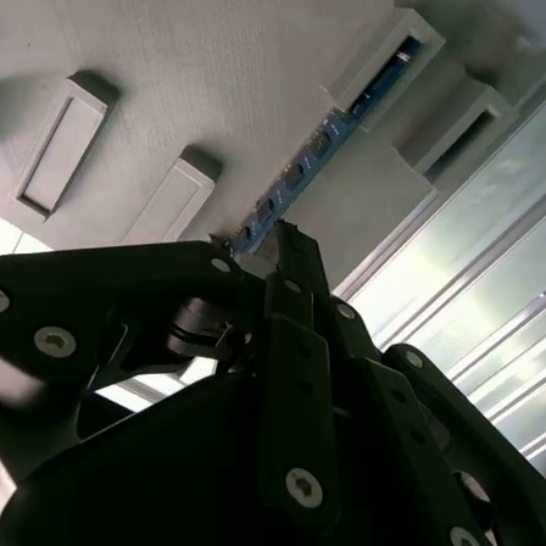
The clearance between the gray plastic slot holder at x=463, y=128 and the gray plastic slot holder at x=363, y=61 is 19 millimetres.
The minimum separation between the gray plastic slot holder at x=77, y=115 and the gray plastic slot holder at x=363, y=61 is 75 millimetres.
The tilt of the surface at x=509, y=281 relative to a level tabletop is 0 degrees.
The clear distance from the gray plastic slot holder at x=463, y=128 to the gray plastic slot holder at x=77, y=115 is 105 millimetres.
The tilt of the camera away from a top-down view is 30 degrees.
